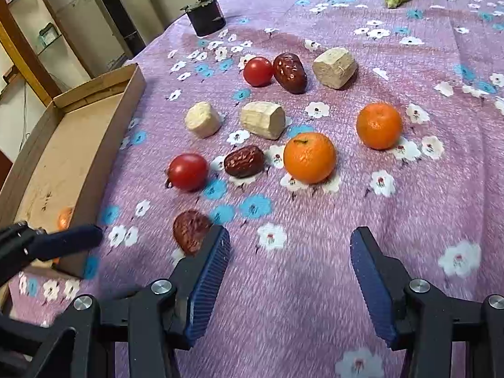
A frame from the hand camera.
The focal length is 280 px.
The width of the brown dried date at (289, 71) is 1 inch.
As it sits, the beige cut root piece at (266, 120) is 1 inch tall.
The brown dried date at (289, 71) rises 1 inch from the table.
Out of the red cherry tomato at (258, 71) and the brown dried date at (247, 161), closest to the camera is the brown dried date.
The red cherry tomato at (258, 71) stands 1 inch high.
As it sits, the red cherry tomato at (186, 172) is 1 inch tall.
